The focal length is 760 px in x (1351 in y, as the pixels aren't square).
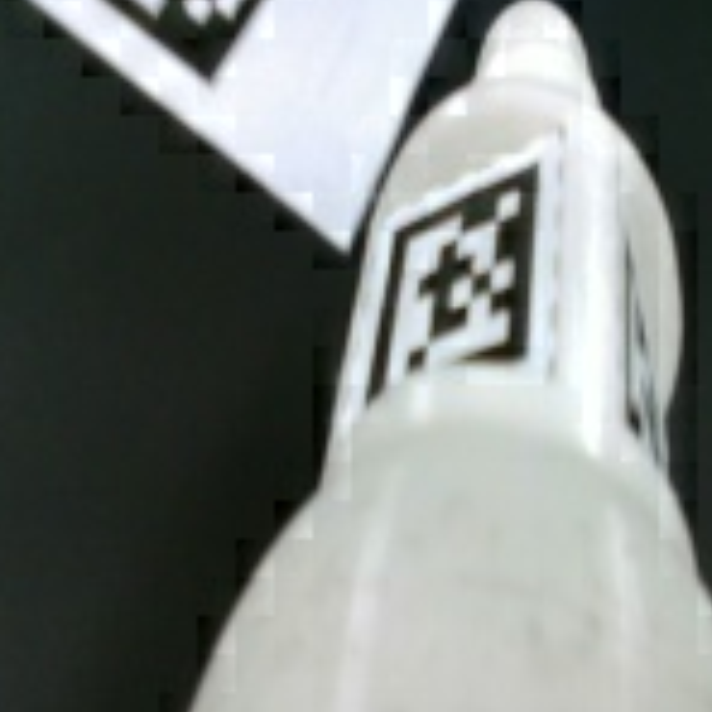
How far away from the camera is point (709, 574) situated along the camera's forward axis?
0.585ft

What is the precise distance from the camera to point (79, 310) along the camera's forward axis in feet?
0.647

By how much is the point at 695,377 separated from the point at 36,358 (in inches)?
6.64

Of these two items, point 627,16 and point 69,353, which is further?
point 627,16

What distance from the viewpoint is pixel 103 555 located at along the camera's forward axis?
0.173 metres

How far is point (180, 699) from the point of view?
0.162 metres

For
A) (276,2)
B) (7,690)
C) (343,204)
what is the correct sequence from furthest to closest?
1. (276,2)
2. (343,204)
3. (7,690)

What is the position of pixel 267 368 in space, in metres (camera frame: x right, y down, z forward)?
(-0.022, 0.002, 0.194)

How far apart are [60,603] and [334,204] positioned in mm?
91

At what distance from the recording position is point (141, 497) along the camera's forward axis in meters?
0.179

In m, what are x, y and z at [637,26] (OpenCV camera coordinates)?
(0.096, -0.063, 0.255)

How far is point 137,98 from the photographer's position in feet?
0.739

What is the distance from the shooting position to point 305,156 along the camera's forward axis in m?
0.221

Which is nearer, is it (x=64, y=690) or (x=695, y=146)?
(x=64, y=690)

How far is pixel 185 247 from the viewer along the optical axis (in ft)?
0.678

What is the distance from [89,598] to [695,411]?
0.497 ft

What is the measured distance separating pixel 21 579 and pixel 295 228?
0.272ft

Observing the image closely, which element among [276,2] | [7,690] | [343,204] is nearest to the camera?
[7,690]

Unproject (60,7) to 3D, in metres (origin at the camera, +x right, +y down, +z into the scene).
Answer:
(-0.086, -0.057, 0.236)

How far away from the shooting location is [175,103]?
22.5cm

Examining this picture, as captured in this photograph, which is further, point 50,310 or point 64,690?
point 50,310

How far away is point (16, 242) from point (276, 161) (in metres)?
0.067

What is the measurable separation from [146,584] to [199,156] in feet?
0.250
